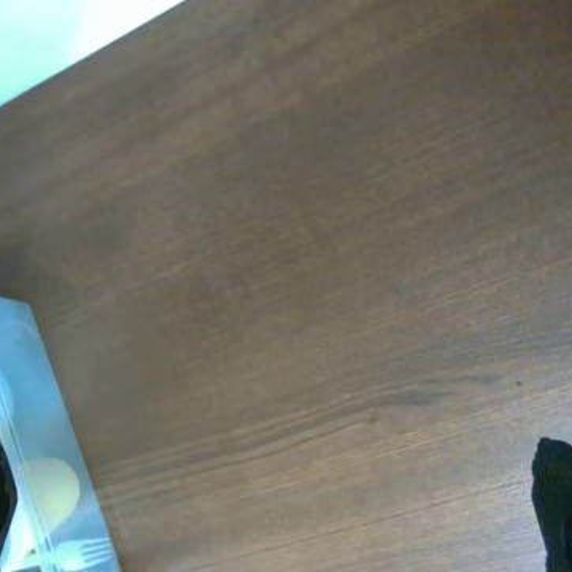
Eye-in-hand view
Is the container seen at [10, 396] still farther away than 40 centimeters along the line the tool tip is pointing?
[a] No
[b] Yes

[a]

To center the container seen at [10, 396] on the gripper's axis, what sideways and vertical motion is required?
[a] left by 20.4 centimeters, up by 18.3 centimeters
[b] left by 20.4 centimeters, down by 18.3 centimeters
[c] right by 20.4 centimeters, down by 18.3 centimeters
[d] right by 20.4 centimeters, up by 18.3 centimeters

[b]

